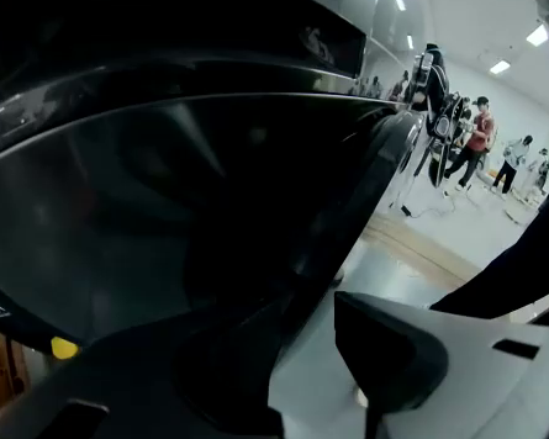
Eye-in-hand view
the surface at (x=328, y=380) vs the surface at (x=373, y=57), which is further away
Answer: The surface at (x=328, y=380)
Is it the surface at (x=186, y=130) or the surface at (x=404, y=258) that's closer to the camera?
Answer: The surface at (x=186, y=130)
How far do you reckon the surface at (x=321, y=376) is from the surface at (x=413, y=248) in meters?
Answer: 1.034 m
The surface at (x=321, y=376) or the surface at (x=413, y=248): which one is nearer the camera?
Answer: The surface at (x=321, y=376)
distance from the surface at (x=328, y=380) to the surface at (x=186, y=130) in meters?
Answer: 0.752 m
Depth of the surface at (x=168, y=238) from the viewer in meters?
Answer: 0.088 m
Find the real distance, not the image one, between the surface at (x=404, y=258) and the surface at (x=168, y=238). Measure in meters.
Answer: 1.240 m
